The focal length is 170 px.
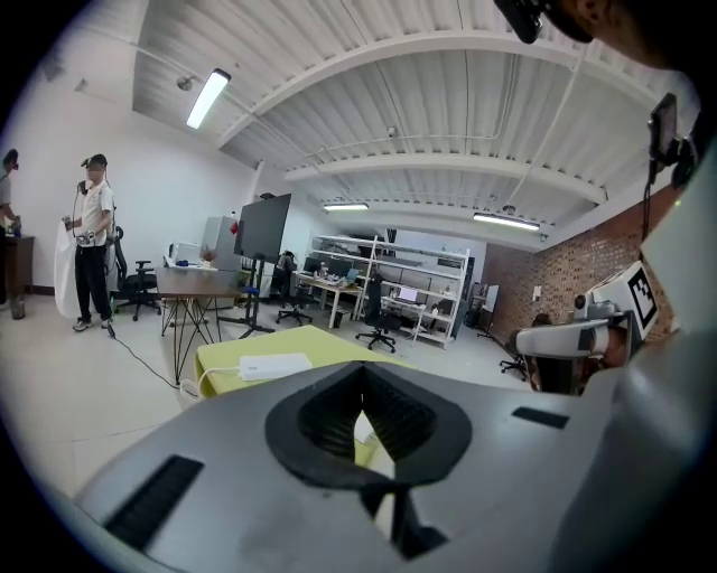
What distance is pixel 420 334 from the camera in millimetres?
3118

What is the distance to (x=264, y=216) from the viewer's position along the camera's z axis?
1.654 m

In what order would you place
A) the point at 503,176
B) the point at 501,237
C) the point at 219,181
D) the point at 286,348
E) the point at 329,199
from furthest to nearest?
the point at 329,199 > the point at 501,237 > the point at 219,181 > the point at 503,176 > the point at 286,348

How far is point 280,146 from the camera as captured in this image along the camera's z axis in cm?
220.4

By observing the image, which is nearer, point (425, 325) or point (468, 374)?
point (468, 374)

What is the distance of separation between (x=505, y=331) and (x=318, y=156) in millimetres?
5821

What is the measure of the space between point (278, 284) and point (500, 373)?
458.5 cm

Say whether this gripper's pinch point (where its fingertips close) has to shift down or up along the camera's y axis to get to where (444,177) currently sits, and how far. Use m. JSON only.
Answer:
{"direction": "up", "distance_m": 1.748}

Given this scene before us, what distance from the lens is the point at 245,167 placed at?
2493 millimetres

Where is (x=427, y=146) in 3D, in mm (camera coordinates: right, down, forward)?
(872, -1766, 1732)

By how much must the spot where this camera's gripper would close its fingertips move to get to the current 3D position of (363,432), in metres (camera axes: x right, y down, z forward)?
(0.002, 0.299, 0.212)

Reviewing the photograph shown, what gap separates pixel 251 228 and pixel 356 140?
183.5 cm

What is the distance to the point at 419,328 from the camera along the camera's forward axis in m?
3.171

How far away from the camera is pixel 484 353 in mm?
3012

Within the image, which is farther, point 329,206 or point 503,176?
point 329,206

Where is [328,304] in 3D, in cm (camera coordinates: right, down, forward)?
(-80.4, 57.2, 438.9)

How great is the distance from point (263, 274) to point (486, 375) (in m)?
4.452

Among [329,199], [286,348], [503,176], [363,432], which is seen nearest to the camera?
[363,432]

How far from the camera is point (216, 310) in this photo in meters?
1.156

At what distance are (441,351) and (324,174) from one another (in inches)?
150.77

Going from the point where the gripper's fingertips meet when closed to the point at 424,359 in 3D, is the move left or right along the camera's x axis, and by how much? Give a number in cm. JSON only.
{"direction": "right", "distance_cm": 97.7}

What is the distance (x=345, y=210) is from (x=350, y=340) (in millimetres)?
3489

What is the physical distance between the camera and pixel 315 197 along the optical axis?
412.7 cm

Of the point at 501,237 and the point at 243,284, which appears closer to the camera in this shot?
the point at 243,284

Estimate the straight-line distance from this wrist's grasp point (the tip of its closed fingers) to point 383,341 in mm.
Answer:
2691

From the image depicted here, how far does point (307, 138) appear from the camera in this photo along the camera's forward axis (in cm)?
198.5

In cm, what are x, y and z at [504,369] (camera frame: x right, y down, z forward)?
(251.3, 150.3, 220.3)
